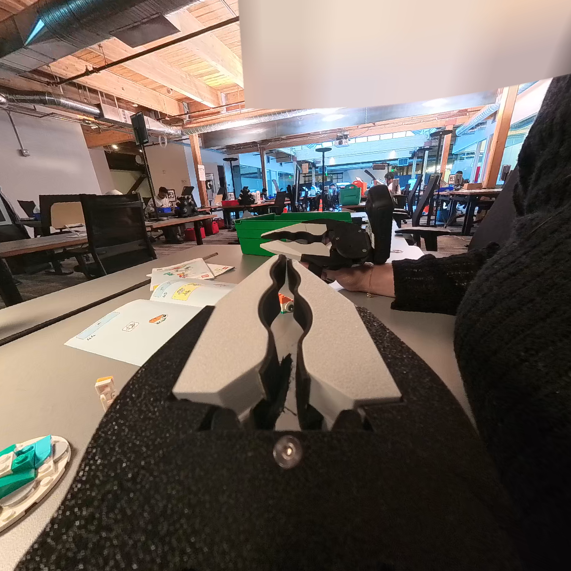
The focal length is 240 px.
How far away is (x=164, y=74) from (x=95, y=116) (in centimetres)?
171.9

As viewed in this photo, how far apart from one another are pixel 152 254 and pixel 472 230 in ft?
18.021

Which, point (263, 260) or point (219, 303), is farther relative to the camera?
point (263, 260)

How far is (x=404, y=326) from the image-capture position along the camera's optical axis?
299 mm

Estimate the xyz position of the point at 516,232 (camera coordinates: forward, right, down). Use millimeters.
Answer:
(191, 185, -42)

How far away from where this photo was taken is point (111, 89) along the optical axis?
15.724ft

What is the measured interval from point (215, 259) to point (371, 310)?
0.494 metres

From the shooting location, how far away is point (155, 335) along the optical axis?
0.974ft

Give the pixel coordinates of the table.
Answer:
(46, 380)

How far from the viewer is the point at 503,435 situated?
132mm

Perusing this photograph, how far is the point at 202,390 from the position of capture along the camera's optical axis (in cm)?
6.5

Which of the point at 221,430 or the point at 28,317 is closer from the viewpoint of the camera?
the point at 221,430

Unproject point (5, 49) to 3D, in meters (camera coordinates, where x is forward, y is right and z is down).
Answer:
(2.770, -3.241, -2.732)

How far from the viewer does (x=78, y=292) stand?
50.1 cm

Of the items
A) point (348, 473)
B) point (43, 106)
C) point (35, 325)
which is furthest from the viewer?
point (43, 106)

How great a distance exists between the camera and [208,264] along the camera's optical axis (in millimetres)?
630

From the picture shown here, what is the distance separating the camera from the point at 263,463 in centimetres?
4.8
